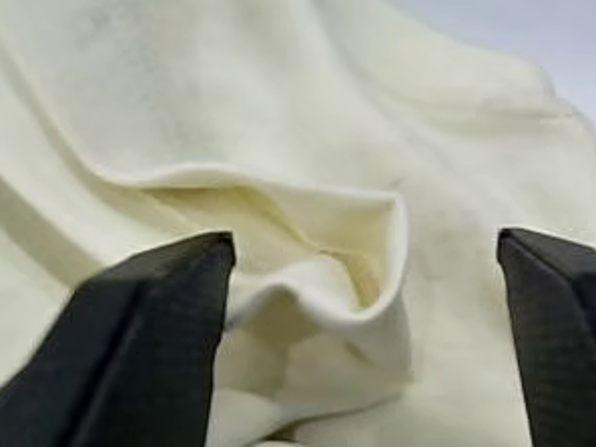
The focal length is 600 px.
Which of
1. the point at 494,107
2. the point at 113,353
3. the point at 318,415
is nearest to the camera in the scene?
the point at 113,353

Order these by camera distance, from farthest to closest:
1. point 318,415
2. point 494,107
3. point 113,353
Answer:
point 494,107, point 318,415, point 113,353

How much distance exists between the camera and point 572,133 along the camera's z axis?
13.8cm

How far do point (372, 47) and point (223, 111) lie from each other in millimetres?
48

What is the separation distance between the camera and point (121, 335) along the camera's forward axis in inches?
2.70

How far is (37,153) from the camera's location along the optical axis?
0.410 ft

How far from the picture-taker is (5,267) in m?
0.12

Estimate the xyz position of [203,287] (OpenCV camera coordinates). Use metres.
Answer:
(-0.013, 0.009, 0.088)

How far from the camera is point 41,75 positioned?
12.8cm

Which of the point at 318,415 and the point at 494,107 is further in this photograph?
the point at 494,107

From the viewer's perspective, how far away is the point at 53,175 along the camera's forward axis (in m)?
0.12

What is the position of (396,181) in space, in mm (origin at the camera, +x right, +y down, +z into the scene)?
(20, -9, 122)

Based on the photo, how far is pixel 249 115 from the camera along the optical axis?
0.459 feet

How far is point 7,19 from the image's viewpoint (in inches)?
5.23

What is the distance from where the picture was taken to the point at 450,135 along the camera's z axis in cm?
13.7

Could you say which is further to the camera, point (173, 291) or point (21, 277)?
point (21, 277)

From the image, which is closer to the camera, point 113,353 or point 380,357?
point 113,353

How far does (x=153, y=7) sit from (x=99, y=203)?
73 millimetres

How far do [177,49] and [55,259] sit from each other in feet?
0.21

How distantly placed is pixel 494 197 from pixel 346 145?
34mm

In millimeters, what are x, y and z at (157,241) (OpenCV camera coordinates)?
(-25, 3, 116)

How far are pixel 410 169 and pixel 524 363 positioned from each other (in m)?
0.05

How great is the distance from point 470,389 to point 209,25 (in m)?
0.11
